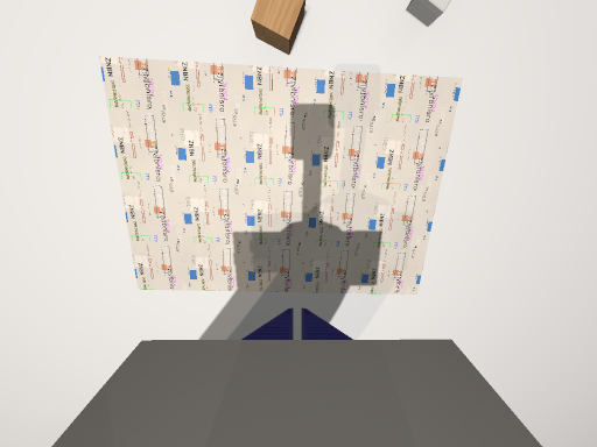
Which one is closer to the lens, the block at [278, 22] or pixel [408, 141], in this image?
block at [278, 22]

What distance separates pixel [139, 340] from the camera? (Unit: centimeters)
26.9

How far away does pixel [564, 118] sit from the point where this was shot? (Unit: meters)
0.217

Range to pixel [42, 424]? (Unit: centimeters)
30.0

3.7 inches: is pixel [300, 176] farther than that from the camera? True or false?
true

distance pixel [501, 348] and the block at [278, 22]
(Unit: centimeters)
40.7

